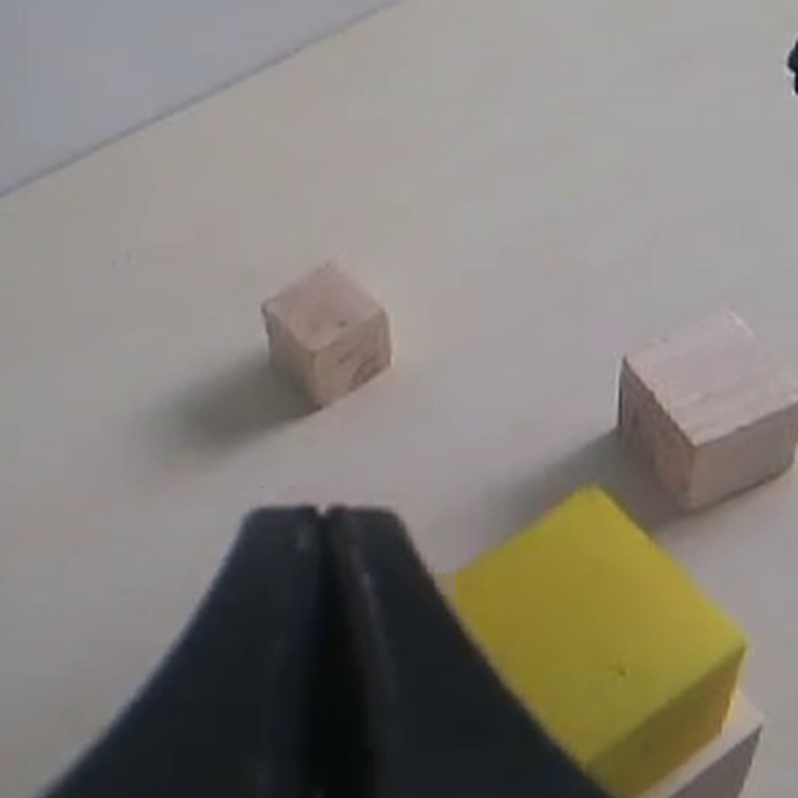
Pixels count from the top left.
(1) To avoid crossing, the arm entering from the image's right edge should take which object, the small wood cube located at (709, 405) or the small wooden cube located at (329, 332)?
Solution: the small wood cube
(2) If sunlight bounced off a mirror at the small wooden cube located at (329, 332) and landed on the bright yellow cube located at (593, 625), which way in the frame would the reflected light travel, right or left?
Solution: right
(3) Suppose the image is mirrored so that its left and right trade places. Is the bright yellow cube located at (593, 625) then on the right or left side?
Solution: left
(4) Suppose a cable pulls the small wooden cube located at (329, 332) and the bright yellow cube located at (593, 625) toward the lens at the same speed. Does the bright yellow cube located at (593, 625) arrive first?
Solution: yes
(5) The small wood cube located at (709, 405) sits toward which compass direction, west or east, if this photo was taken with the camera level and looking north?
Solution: east
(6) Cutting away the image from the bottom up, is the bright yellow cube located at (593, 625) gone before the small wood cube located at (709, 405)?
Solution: yes
